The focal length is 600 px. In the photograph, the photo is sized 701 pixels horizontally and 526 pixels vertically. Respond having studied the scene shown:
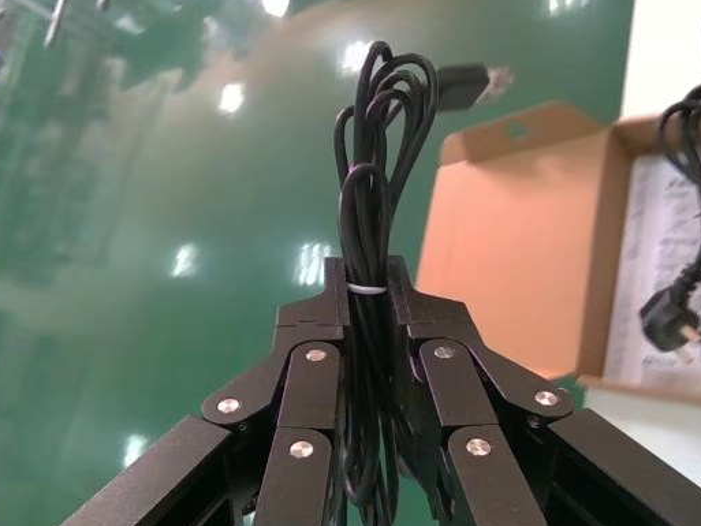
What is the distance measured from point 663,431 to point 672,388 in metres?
0.035

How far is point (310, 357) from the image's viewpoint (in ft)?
0.385

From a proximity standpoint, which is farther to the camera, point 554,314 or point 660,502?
point 554,314

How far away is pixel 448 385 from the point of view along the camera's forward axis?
11.0cm

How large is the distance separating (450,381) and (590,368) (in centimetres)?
45.8

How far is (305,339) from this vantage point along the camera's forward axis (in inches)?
4.93

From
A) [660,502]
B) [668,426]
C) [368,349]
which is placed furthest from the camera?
[668,426]

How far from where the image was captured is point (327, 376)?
0.111 metres

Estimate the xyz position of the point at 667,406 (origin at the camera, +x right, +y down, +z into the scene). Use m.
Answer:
(0.258, 0.117, 0.493)

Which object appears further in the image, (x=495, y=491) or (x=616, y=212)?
(x=616, y=212)

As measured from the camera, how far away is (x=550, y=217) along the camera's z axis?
55.4cm

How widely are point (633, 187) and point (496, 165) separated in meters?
0.128

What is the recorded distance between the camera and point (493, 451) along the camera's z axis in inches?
3.70

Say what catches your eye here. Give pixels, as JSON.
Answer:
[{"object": "bundled mouse cord", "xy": [376, 122]}]

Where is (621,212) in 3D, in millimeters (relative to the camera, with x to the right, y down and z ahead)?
(245, -46, 549)

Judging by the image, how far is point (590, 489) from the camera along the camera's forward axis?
97mm

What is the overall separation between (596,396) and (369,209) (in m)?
0.452

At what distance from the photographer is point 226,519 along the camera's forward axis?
0.328 feet
